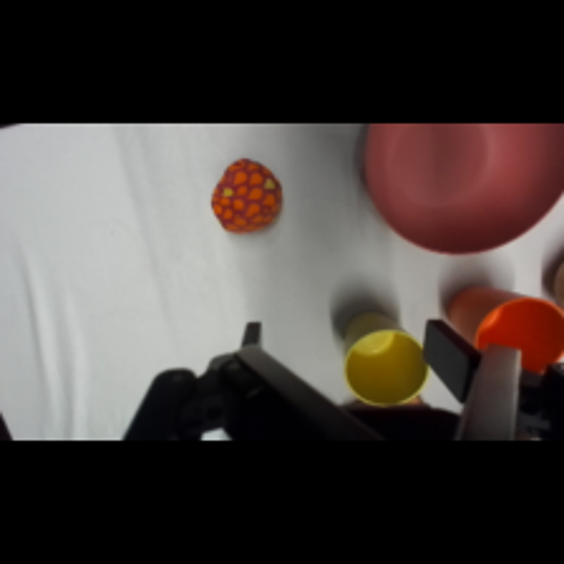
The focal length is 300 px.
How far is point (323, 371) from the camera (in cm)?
37.7
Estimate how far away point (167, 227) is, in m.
0.348
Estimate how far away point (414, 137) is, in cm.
30.8
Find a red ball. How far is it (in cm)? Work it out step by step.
Position in the image: (245, 195)
Endpoints: (231, 232), (264, 167)
Size in pixels = sqrt((264 - 231)^2 + (232 - 167)^2) = 73 px
Real size ≈ 7.0 cm
Depth = focal length * real size / size in pixels = 300 * 7.0 / 73 = 28.8 cm
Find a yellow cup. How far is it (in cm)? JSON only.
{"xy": [386, 361], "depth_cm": 34.3}
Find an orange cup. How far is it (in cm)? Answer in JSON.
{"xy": [522, 331], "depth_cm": 31.3}
